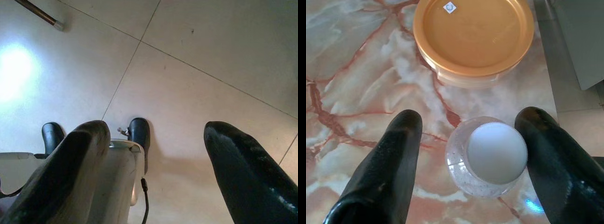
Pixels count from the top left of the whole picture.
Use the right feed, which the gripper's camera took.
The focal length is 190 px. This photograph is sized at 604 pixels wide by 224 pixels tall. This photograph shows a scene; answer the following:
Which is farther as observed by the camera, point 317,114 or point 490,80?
point 317,114

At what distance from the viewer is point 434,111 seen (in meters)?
0.23

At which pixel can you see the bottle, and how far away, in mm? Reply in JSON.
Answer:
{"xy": [492, 156], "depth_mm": 81}

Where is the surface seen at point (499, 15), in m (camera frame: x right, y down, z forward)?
(0.049, -0.108, 0.211)

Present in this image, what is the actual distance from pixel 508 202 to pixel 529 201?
2.3 cm

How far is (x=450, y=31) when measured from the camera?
203 millimetres

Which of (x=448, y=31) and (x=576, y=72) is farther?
(x=576, y=72)

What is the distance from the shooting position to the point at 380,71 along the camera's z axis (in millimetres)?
245

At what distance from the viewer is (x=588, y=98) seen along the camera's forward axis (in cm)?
96.3

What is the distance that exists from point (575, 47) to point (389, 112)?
106.6 centimetres

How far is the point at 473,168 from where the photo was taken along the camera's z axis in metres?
0.08

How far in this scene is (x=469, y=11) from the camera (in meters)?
0.21

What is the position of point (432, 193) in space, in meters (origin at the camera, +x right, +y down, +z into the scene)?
(-0.027, 0.091, 0.206)

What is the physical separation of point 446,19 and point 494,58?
69mm

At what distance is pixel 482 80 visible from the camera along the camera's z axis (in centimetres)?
18.9

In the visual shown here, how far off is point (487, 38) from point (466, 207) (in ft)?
0.61

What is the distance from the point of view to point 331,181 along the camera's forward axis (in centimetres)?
20.8

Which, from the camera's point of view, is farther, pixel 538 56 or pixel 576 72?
pixel 576 72
